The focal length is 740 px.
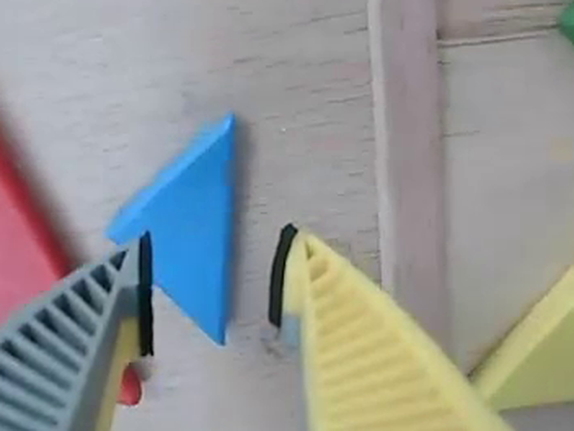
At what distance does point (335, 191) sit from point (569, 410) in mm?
72

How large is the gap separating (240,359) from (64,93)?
69 mm

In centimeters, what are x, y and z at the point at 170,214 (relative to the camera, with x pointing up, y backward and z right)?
(0.0, -14.8, -2.3)

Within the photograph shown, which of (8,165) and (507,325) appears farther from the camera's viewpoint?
(507,325)

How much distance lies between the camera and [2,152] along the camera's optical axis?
141mm

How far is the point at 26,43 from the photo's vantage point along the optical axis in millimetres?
138

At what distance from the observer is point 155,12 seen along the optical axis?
0.14 meters

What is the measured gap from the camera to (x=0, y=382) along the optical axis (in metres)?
0.09

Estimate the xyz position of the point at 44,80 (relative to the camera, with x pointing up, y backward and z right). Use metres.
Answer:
(0.026, -0.140, -0.048)

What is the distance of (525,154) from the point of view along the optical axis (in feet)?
0.51

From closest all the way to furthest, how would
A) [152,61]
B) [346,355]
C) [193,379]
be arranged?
[346,355] → [152,61] → [193,379]

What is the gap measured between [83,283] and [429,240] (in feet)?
0.25

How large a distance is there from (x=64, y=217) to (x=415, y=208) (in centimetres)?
7.1

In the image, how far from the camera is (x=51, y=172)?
5.76 inches

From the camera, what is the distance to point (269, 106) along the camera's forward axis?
14.8 centimetres

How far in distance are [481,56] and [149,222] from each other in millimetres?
73

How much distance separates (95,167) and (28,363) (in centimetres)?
6.0

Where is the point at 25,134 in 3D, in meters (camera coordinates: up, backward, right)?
(0.016, -0.143, -0.052)

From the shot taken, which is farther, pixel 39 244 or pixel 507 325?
pixel 507 325

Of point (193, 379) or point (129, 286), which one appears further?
point (193, 379)

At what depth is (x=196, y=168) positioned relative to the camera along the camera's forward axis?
145 mm

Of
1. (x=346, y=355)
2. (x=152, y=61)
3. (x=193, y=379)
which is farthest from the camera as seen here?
(x=193, y=379)

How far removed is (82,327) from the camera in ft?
0.34
